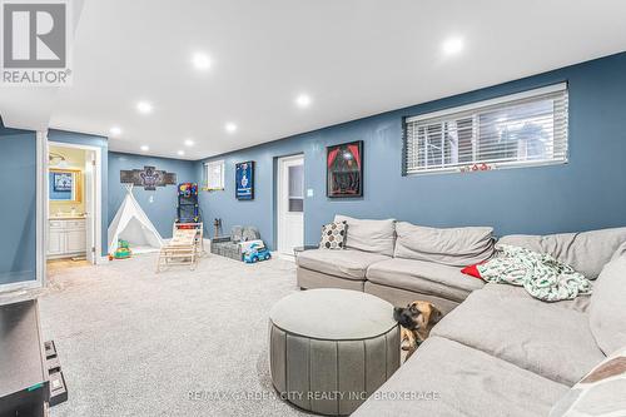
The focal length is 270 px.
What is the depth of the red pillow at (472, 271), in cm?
227.1
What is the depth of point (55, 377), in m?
1.605
